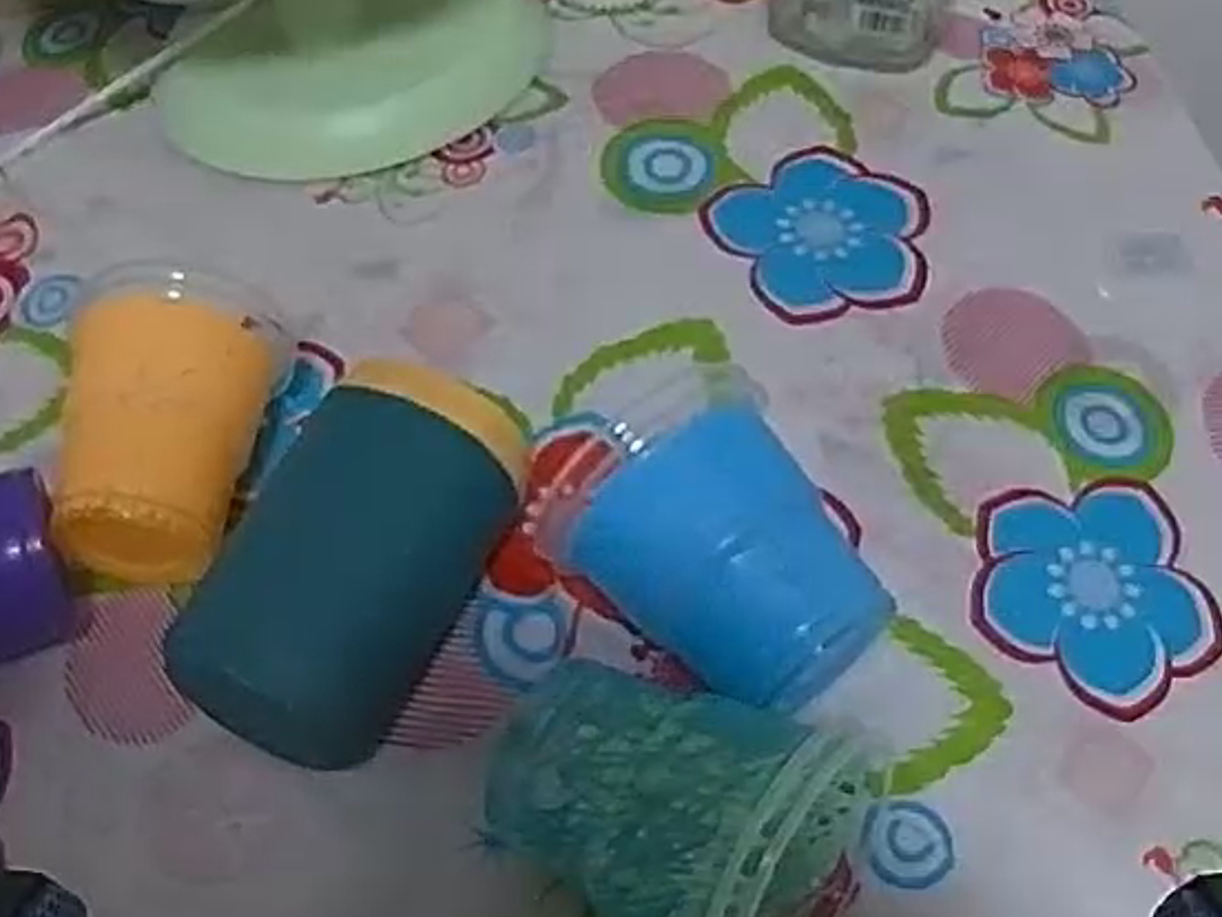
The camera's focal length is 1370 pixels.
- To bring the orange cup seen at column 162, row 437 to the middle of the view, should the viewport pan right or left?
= left
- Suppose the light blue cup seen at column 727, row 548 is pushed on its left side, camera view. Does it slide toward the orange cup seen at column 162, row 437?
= no
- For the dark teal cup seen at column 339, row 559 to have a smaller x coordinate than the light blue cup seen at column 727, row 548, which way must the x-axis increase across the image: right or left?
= right
